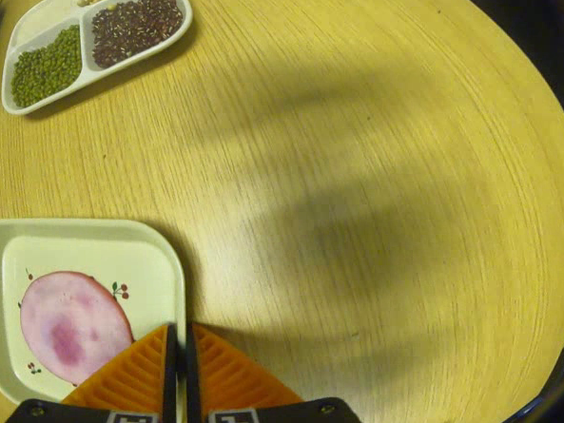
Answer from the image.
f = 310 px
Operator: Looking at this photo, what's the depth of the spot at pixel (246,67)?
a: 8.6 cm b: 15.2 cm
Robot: b
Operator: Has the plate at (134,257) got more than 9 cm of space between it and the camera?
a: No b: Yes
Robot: b
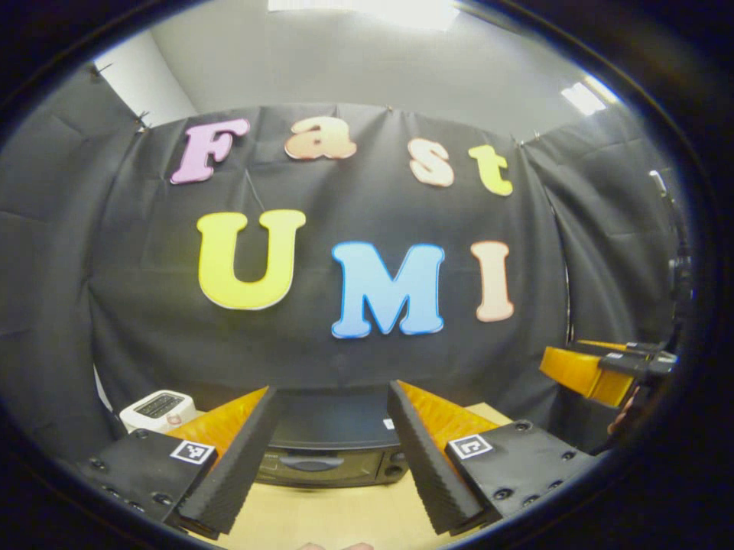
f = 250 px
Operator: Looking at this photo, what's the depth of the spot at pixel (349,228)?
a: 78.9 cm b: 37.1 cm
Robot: a
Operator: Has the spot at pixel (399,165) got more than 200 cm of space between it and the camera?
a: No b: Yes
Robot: a
